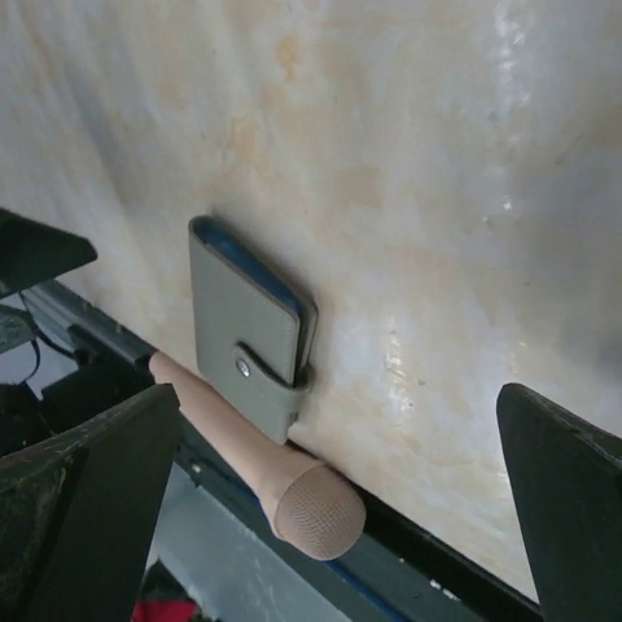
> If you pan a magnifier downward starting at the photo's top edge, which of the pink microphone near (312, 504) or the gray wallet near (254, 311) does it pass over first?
The gray wallet
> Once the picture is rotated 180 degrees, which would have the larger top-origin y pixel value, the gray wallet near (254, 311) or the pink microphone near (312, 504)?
The gray wallet
